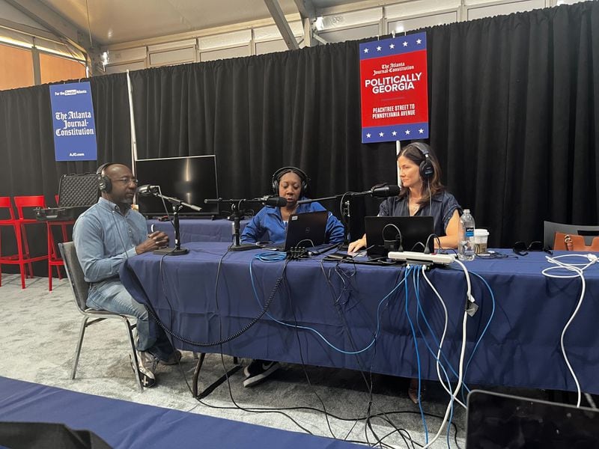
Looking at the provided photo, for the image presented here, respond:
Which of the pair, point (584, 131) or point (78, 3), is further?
point (78, 3)

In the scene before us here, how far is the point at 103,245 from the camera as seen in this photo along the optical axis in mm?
2314

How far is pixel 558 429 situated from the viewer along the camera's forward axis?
0.63m

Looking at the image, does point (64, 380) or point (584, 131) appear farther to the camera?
point (584, 131)

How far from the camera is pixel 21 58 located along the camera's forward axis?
5.73 meters

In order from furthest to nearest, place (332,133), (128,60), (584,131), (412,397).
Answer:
(128,60) > (332,133) > (584,131) > (412,397)

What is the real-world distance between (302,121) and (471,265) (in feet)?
9.24

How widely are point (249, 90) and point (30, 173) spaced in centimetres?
344

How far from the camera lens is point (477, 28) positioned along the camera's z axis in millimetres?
3346

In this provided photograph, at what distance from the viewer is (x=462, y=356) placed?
4.86 ft

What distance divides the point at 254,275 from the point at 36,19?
604 centimetres

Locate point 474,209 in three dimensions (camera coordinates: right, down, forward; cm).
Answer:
(149, -13, 348)

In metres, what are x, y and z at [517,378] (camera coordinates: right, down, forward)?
(0.80, 0.56, 1.49)

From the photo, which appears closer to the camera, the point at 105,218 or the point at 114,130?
the point at 105,218

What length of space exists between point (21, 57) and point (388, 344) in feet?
21.4

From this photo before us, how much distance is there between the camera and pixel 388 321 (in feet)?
5.41

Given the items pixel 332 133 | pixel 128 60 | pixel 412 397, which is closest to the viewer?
pixel 412 397

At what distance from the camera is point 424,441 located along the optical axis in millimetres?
1679

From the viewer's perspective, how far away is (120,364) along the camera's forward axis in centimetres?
255

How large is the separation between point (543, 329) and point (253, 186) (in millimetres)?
3258

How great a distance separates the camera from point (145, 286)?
207cm

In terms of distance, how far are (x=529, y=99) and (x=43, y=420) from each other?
3.58 meters

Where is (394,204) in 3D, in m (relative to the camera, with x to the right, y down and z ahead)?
(0.59, -0.12, 2.56)
